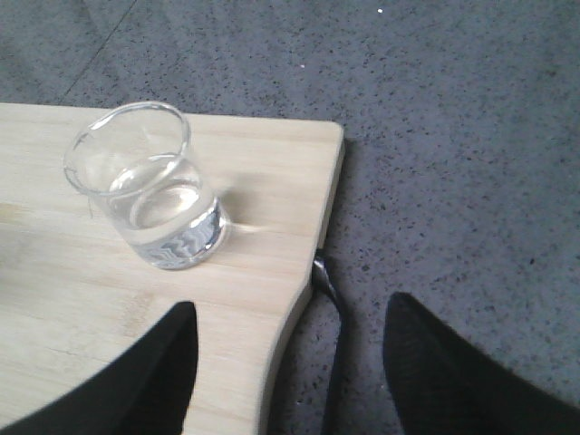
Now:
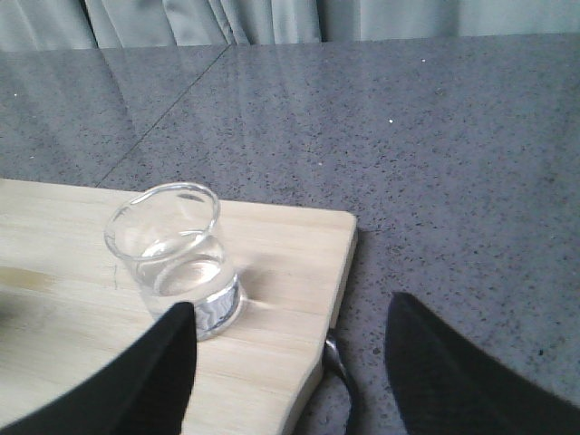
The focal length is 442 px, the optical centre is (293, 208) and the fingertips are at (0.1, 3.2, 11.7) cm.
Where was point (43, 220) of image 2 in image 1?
[4, 146]
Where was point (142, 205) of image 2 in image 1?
[104, 130]
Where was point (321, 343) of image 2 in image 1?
[309, 265]
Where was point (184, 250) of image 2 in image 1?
[156, 180]
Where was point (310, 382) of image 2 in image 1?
[299, 304]
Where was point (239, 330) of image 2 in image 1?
[224, 255]
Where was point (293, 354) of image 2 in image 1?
[280, 278]
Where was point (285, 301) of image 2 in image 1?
[271, 223]
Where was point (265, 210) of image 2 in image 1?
[245, 124]
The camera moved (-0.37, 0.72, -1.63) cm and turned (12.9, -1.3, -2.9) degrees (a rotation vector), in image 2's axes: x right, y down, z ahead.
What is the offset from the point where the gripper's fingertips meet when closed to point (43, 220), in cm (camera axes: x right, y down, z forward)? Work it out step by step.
Match in image 1: (4, 146)
Lens distortion: small
Corrected for the turn = (4, 146) rotated by (-12.9, 1.3, 2.9) degrees = (22, 232)
Disparity in x = 22 − 43 = -21 px
Pixels from centre = 22 − 293 = -271 px
Depth = (focal length × move right − pixels from centre × move ahead) / disparity = (442 × (-0.37) − (-271) × (-1.63)) / (-21) = (-163.54 − 441.73) / (-21) = -605.27 / (-21) = 28.8 cm
Right of the camera = (x − centre x) × depth / focal length = (43 − 293) × 28.8 / 442 = -16.3 cm
Down from the camera = (y − centre y) × depth / focal length = (220 − 208) × 28.8 / 442 = 0.8 cm
Offset = (right, down, depth) − fingertips = (-16.3, 0.8, 28.8) − (0.1, 3.2, 11.7) = (-16.4, -2.4, 17.1) cm
Between the fingers? no
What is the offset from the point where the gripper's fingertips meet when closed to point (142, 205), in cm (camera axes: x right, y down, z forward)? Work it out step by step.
Match in image 1: (104, 130)
Lens distortion: small
Corrected for the turn = (104, 130) rotated by (-12.9, 1.3, 2.9) degrees = (120, 222)
Disparity in x = 120 − 142 = -22 px
Pixels from centre = 120 − 293 = -173 px
Depth = (focal length × move right − pixels from centre × move ahead) / disparity = (442 × (-0.37) − (-173) × (-1.63)) / (-22) = (-163.54 − 281.99) / (-22) = -445.53 / (-22) = 20.3 cm
Right of the camera = (x − centre x) × depth / focal length = (142 − 293) × 20.3 / 442 = -6.9 cm
Down from the camera = (y − centre y) × depth / focal length = (205 − 208) × 20.3 / 442 = -0.1 cm
Offset = (right, down, depth) − fingertips = (-6.9, -0.1, 20.3) − (0.1, 3.2, 11.7) = (-7.0, -3.3, 8.6) cm
Between the fingers? no
